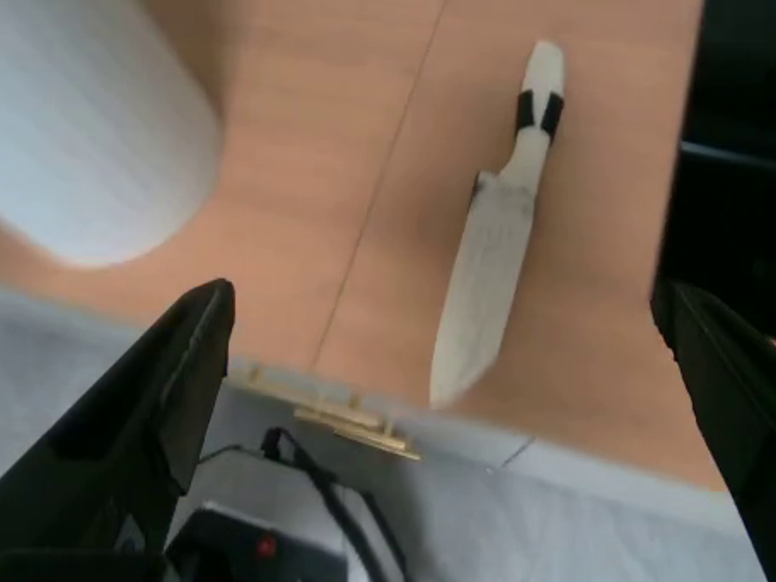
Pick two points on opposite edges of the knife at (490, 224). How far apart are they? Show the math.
Actual span ~ 4.3 cm
Edge pixels: (467, 218), (530, 235)
Apparent span = sqrt((530 - 467)**2 + (235 - 218)**2) = 65 px
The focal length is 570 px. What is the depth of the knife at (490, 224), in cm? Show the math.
Distance = focal length * actual span / apparent span = 570 * 4.3 / 65 = 37.7 cm
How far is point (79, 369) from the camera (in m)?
1.263
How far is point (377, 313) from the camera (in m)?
0.375
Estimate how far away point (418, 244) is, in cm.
38.9
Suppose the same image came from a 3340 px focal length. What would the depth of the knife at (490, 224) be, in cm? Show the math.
Distance = focal length * actual span / apparent span = 3340 * 4.3 / 65 = 221.0 cm
